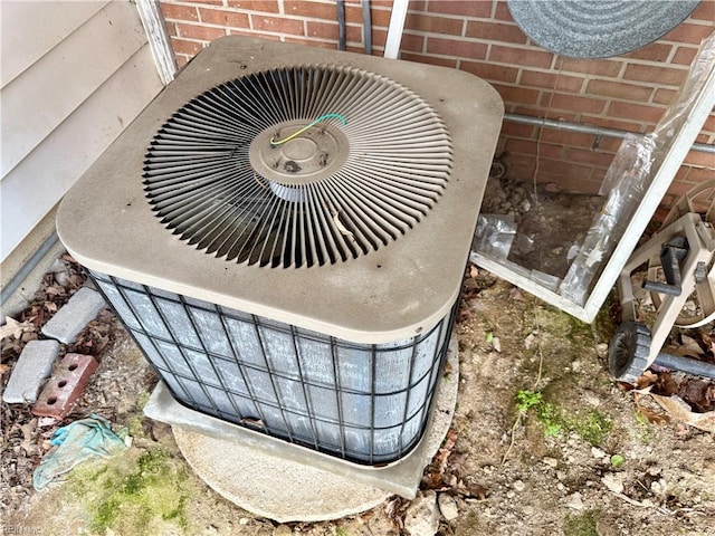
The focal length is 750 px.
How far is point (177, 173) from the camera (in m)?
1.311
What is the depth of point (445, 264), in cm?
117.7
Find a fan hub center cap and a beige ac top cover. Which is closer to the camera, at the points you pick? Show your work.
Fan hub center cap: pixel (298, 152), depth ≈ 129.8 cm
Beige ac top cover: pixel (298, 290), depth ≈ 115.0 cm
Comparison: 115.0 < 129.8
Answer: beige ac top cover
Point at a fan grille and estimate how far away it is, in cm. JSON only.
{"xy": [301, 173], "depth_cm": 127.7}
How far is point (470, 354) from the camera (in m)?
1.870
